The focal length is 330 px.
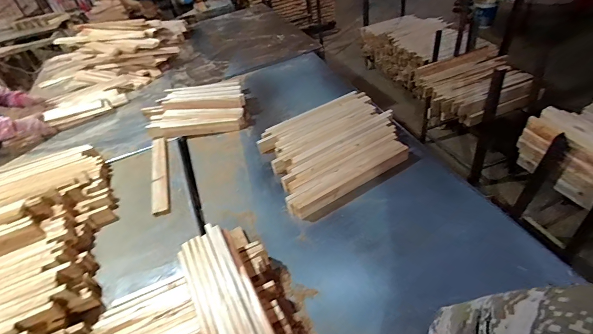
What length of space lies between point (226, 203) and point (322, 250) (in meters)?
0.422

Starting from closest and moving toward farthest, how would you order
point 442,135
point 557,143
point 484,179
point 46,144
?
point 557,143 → point 46,144 → point 484,179 → point 442,135

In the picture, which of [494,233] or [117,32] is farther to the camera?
[117,32]

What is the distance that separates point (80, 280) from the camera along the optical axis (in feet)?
3.297

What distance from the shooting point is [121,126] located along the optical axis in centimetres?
174.6

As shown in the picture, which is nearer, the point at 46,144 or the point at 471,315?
the point at 471,315

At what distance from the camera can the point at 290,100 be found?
6.118ft

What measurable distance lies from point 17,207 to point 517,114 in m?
2.355

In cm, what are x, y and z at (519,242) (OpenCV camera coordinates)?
(67.0, 22.8, 98.5)

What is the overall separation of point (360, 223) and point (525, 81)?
124.7 centimetres

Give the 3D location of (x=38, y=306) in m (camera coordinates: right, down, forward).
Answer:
(-0.706, 0.382, 0.896)

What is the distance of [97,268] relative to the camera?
42.37 inches

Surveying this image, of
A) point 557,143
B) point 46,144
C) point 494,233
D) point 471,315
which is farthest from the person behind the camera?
point 46,144

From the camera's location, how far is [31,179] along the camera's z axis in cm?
140.5

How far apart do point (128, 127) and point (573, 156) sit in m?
2.021

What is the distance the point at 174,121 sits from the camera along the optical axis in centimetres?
157.7

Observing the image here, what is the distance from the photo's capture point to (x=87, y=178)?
52.83 inches

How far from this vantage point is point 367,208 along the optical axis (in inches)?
44.94

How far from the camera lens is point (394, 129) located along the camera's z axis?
134.1 cm

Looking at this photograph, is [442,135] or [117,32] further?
[442,135]

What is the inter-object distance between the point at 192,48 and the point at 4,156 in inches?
57.17

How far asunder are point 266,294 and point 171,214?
1.719ft

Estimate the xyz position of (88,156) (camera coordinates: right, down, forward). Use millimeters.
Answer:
(-941, -49, 1480)
